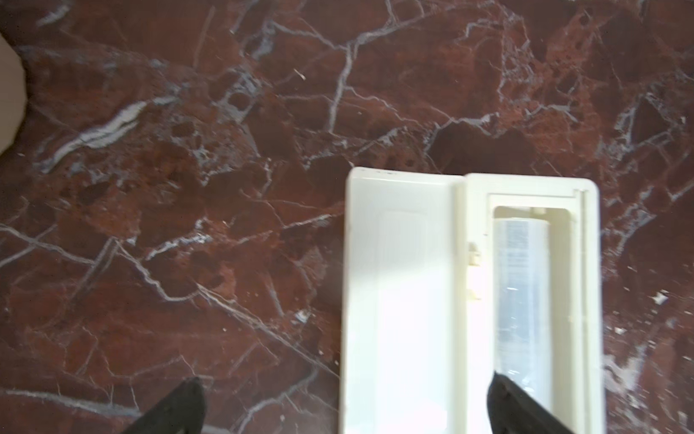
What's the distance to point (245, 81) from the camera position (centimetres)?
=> It's about 26.3 centimetres away.
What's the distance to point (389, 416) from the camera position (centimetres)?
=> It's about 16.0 centimetres away.
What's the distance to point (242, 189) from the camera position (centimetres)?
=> It's about 25.1 centimetres away.
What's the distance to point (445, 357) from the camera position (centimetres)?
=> It's about 17.0 centimetres away.
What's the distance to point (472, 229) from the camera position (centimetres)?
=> It's about 17.8 centimetres away.
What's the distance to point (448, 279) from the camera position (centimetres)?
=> It's about 17.6 centimetres away.
